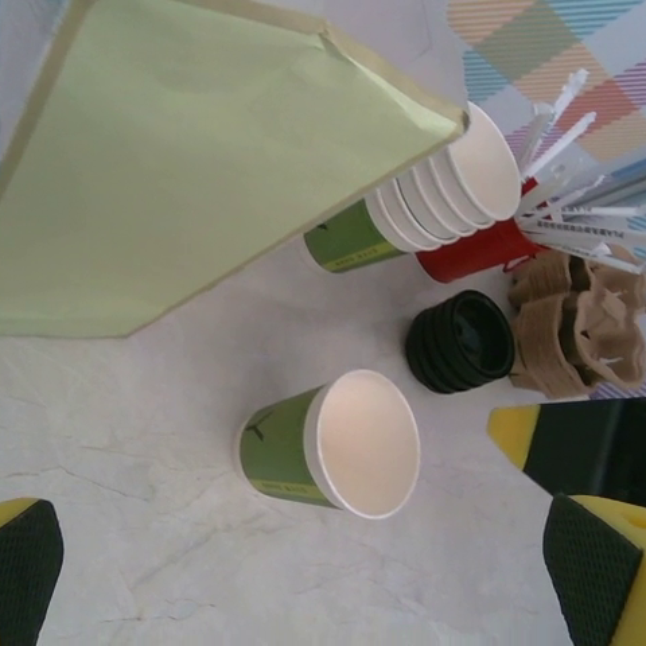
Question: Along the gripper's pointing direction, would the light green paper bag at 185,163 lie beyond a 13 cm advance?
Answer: no

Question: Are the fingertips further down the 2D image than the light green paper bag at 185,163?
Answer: yes

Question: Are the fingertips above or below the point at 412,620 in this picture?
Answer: above

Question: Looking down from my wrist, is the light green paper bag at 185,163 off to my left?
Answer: yes

